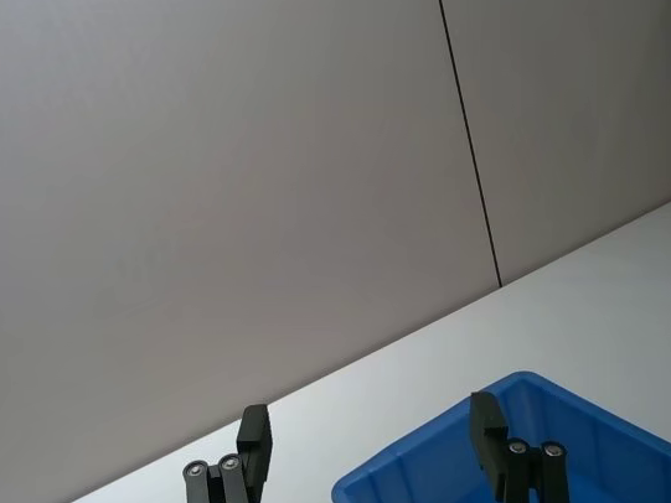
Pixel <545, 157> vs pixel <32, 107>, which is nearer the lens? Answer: pixel <32, 107>
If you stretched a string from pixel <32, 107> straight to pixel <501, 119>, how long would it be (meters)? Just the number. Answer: 0.521
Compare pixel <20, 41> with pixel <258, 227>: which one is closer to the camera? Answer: pixel <20, 41>
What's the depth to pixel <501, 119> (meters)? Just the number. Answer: 0.626
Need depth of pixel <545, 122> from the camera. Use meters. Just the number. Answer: 0.651
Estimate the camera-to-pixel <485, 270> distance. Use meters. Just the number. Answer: 0.663
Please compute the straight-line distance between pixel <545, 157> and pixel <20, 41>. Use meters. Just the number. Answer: 0.612
